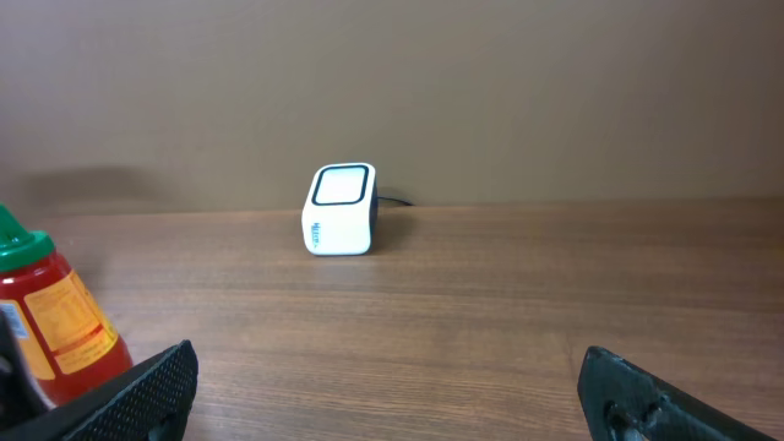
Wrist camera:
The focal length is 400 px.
Query: Treating the picture as a map oriented with north at the top, which is further south: the bottle @ [75, 349] or the white barcode scanner?
A. the bottle
B. the white barcode scanner
Result: A.
Query: Camera's-eye view: which sideways move, right or left, would risk hitting the white barcode scanner?
A. right
B. left
Result: B.
Query: A hand sweeping in sideways from the left side of the frame would come level with which one first, the white barcode scanner or the bottle @ [75, 349]?
A. the bottle
B. the white barcode scanner
Result: A.
Query: Calling sorted(objects, key=lambda o: o.y) on pixel coordinates with y pointing down, which is first, the white barcode scanner or the bottle @ [75, 349]?
A. the white barcode scanner
B. the bottle
Result: A.
Query: If the bottle @ [75, 349] were moved to exactly where the white barcode scanner is, would it look smaller in the photo?
A. yes
B. no
Result: A.
